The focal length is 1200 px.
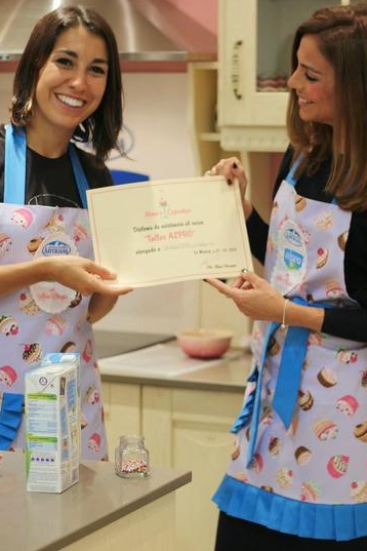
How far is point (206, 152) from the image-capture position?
3428 mm

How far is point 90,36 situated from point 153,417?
1.15 m

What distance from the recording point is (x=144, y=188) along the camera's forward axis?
2261 millimetres

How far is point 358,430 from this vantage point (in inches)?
92.3

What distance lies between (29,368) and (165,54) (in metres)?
1.20

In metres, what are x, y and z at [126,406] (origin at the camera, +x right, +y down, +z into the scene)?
(-0.15, 0.34, 3.13)

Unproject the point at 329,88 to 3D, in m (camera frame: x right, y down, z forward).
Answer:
(0.28, -0.35, 2.26)

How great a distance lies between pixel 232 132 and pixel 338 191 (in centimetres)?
101

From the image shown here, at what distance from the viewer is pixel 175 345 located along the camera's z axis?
3.59 metres

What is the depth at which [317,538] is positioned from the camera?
231cm

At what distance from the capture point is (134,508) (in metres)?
1.70

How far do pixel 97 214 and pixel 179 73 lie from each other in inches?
59.2

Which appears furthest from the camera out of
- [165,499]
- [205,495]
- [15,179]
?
[205,495]

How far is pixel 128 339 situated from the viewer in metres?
3.66

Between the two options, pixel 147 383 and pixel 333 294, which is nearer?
pixel 333 294

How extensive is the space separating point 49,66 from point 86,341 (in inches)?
21.1

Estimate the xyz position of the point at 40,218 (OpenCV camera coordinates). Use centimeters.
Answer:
(-27, -11, 229)

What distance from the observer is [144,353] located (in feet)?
11.2

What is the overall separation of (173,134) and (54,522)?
2.21 meters

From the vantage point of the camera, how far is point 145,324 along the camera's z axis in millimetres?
3772

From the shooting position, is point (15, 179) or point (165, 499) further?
point (15, 179)

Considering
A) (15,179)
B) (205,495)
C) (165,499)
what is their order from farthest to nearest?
(205,495), (15,179), (165,499)
